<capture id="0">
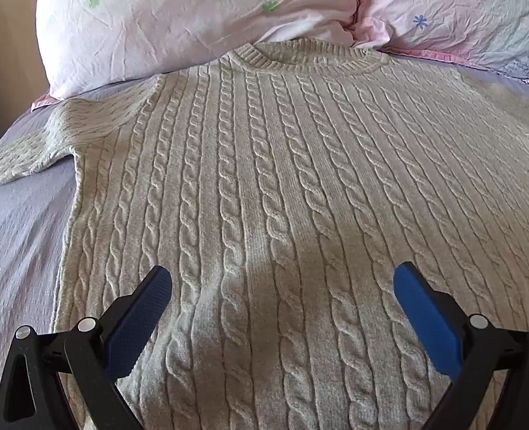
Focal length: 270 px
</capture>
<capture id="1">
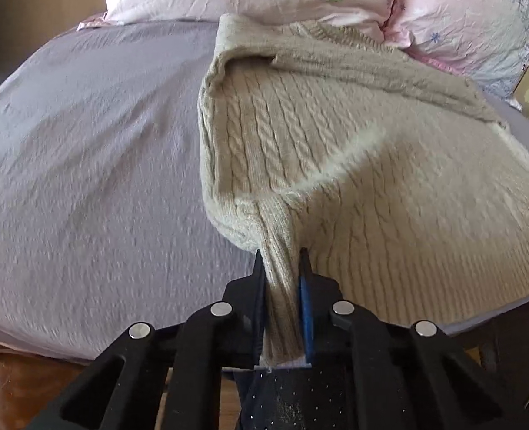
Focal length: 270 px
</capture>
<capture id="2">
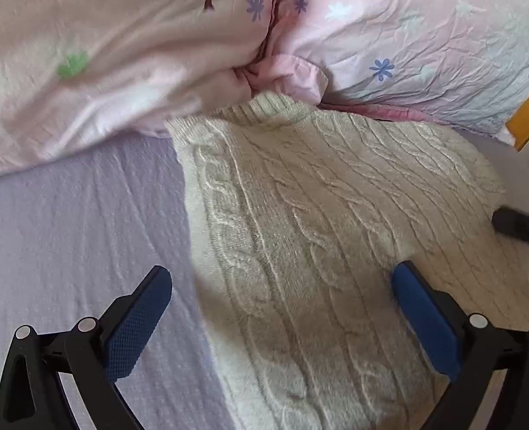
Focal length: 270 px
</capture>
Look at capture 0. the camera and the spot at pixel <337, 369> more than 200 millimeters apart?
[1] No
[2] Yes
[1] No
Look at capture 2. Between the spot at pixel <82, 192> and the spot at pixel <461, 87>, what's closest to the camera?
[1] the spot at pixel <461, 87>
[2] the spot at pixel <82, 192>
[2] the spot at pixel <82, 192>
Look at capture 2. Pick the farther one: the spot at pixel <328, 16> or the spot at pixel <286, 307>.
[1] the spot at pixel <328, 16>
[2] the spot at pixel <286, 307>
[1] the spot at pixel <328, 16>
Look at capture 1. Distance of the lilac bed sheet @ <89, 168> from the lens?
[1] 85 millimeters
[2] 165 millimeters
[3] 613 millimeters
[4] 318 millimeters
[2] 165 millimeters
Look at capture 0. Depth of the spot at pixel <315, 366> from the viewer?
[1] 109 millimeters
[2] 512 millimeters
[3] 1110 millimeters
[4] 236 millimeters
[1] 109 millimeters
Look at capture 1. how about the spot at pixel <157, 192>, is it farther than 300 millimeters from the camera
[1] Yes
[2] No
[2] No
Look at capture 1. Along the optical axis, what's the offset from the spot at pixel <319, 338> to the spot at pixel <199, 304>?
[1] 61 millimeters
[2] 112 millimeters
[1] 61 millimeters
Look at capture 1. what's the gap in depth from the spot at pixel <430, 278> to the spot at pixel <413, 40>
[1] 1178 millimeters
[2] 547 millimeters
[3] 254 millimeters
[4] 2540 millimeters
[3] 254 millimeters
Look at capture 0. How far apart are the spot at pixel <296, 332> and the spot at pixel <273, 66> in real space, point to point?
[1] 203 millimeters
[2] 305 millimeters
[2] 305 millimeters
